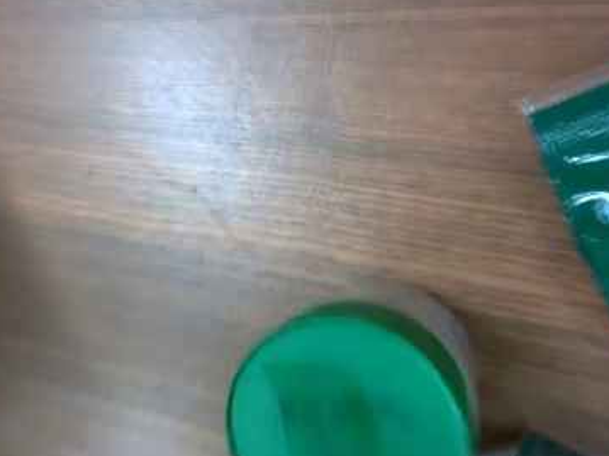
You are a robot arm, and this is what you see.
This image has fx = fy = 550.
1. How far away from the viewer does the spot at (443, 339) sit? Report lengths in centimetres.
17.4 centimetres
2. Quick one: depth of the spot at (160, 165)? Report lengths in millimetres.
272 millimetres
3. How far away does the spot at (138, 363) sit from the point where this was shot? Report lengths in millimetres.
278 millimetres
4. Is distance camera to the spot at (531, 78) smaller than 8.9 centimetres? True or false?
False
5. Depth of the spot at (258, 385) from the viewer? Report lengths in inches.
6.3 inches
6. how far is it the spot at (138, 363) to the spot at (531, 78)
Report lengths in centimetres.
22.2 centimetres
